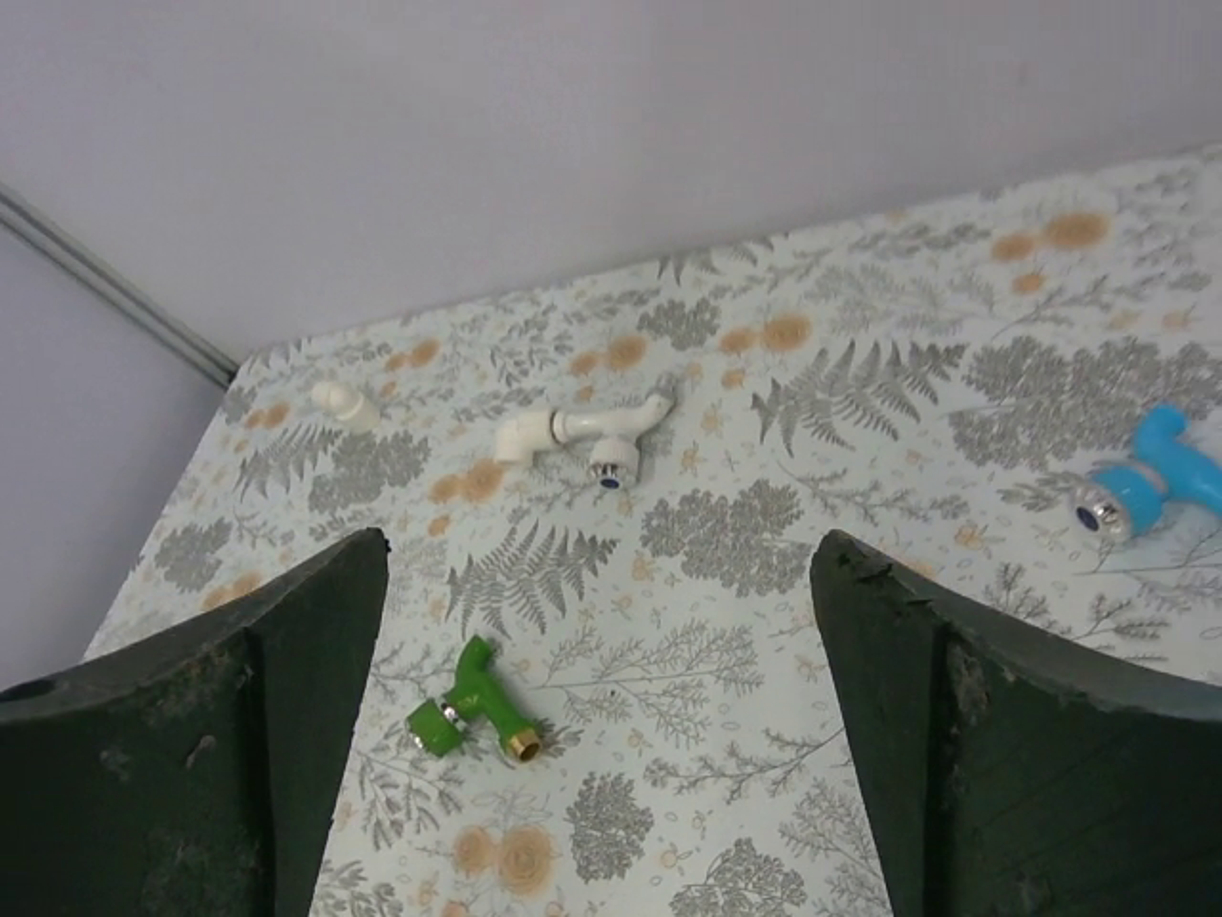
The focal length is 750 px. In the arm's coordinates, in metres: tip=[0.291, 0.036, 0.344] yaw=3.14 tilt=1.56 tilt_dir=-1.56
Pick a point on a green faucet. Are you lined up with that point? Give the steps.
Green faucet: pixel (478, 696)
Spot straight below the gripper: (873, 850)
Gap right in the picture ≈ -0.240 m
Gap up in the picture ≈ 0.116 m
Picture right, in the arm's axes = (cos(yaw), sin(yaw)) = (cos(3.14), sin(3.14)) = (-1.000, 0.002)
Picture up, in the arm's axes = (-sin(yaw), cos(yaw)) = (-0.002, -1.000)
Move = gap right × picture right + gap up × picture up = -0.240 × (-1.000, 0.002) + 0.116 × (-0.002, -1.000) = (0.240, -0.116) m
New position = tip + move = (0.291, 0.036) + (0.240, -0.116) = (0.531, -0.080) m
Distance to move = √(0.240² + (-0.116)²) = 0.267 m
Lined up (within 0.02 m)? 0.267 ≥ 0.02, so no
